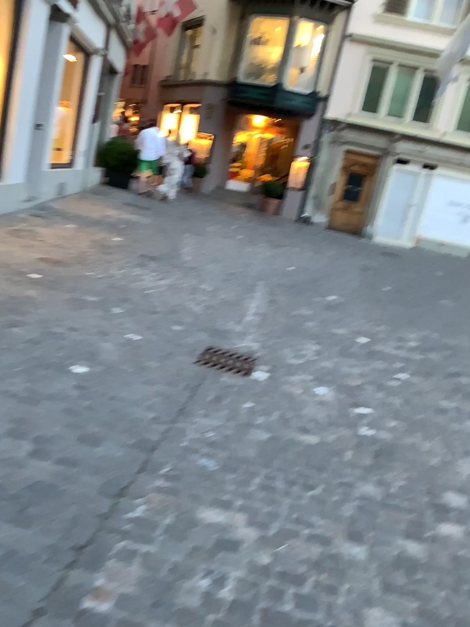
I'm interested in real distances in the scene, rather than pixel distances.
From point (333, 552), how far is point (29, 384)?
165 cm

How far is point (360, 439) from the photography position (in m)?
3.23

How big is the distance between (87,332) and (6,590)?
2.35m

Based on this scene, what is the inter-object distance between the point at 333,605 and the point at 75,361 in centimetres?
203

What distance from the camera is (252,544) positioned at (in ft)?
7.03

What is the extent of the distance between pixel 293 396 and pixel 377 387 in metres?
0.76

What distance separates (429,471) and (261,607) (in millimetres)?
1434

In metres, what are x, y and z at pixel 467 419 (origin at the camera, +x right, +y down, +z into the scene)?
(1.41, 0.64, 3.74)

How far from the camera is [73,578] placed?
1.80m

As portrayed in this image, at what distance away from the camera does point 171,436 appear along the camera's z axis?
2.84 metres

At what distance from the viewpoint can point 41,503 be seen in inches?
83.0

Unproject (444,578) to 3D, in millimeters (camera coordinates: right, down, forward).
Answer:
(731, 928, 2147)

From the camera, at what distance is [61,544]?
194cm

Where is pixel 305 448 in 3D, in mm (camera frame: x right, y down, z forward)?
(341, 659, 2996)

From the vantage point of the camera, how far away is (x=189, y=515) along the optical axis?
2252mm

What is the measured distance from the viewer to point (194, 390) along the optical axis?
3450 millimetres

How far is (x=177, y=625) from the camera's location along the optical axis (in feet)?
5.60
